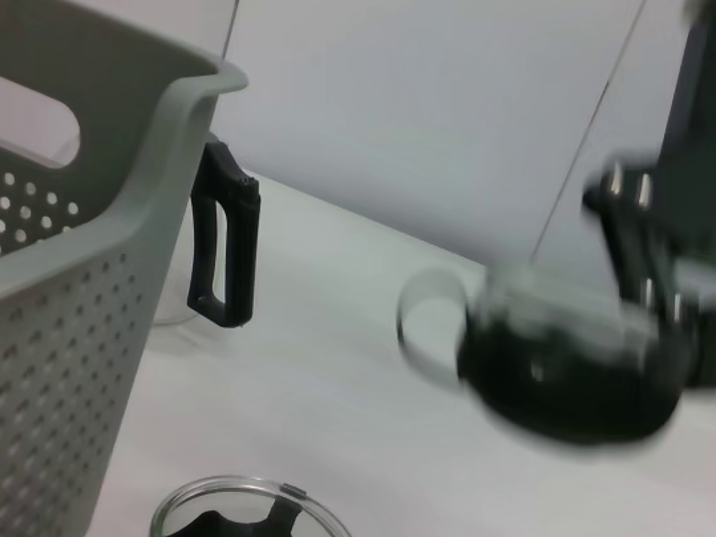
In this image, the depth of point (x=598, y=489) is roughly 50 centimeters.
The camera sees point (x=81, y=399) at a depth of 25 centimeters.
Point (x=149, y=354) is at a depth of 48 centimeters.
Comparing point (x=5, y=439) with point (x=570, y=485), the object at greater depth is point (x=570, y=485).
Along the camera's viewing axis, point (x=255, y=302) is 59 centimeters out.
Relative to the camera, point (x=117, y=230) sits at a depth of 21 centimeters.
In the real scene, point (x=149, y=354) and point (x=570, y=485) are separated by 27 centimeters, point to point.
